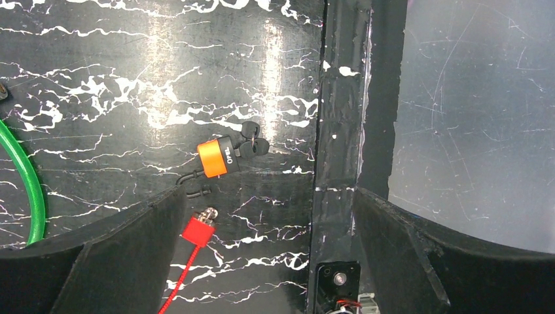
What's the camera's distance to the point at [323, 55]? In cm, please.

It's roughly 38.1cm from the lens.

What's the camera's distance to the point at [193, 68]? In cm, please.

It's roughly 34.3cm from the lens.

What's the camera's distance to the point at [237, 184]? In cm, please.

It's roughly 37.5cm from the lens.

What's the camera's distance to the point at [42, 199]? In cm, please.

It's roughly 31.9cm from the lens.

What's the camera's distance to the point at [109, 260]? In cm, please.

It's roughly 8.2cm from the lens.

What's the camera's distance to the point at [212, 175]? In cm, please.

It's roughly 34.8cm from the lens.

